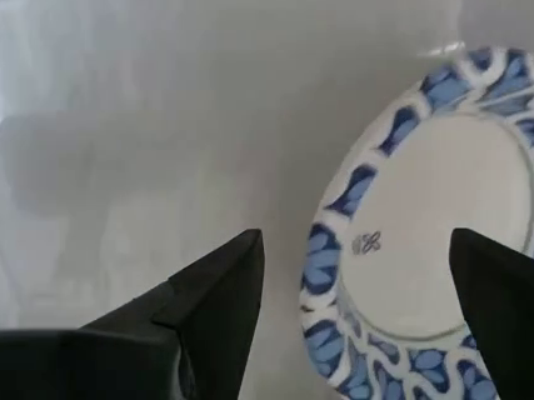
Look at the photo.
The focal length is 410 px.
[INFO] remaining gripper advance to the blue-patterned white bowl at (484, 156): 10.6 centimetres
[INFO] the blue-patterned white bowl lateral offset from the fingertips: Right by 7.5 centimetres
